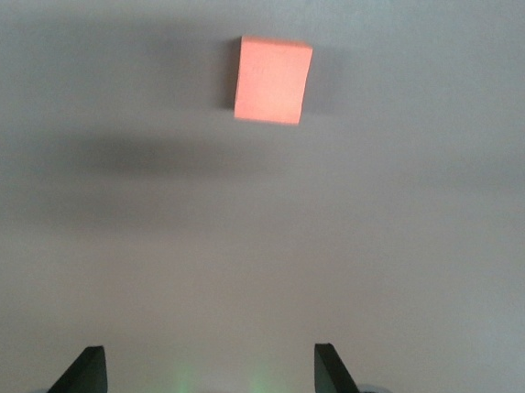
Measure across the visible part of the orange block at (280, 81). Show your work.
Physical size: about 5.8 cm
Opposite edges: (238, 76), (304, 84)
Apparent size = sqrt((304 - 238)^2 + (84 - 76)^2) = 66 px
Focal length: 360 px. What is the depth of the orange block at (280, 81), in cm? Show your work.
Depth = focal length * physical size / apparent size = 360 * 5.8 / 66 = 31.6 cm
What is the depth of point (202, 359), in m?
0.59
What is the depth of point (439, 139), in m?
0.38
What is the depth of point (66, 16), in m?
0.34
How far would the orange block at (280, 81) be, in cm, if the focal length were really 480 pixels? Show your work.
Depth = focal length * physical size / apparent size = 480 * 5.8 / 66 = 42.2 cm
